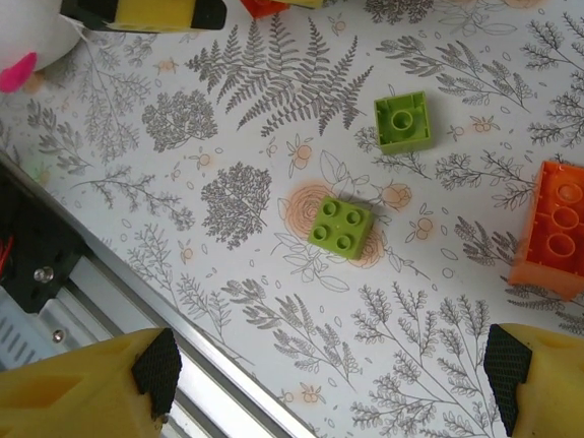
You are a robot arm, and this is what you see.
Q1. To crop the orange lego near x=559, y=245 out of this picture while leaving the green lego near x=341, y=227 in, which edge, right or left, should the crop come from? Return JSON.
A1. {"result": "right"}

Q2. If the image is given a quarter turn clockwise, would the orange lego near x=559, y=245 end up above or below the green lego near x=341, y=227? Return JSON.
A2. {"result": "below"}

